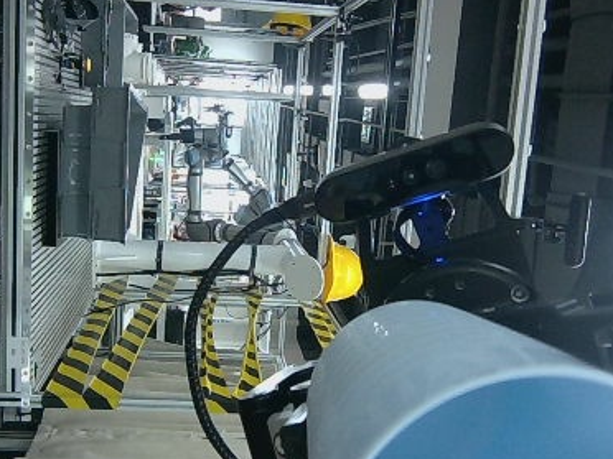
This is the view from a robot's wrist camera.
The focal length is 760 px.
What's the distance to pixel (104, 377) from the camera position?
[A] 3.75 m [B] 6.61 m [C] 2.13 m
C
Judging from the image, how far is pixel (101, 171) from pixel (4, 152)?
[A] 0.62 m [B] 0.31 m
B
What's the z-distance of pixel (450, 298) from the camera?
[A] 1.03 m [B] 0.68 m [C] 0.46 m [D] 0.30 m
D
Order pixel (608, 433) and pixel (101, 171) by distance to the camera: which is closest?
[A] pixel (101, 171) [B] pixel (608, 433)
B
